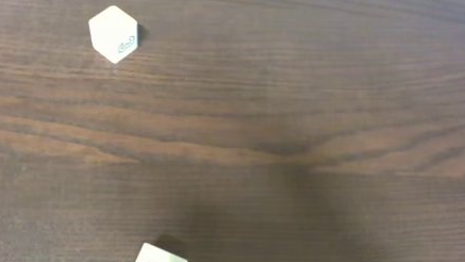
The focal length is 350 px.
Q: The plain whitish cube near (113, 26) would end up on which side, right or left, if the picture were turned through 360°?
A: left
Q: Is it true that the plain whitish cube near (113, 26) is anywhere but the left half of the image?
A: no
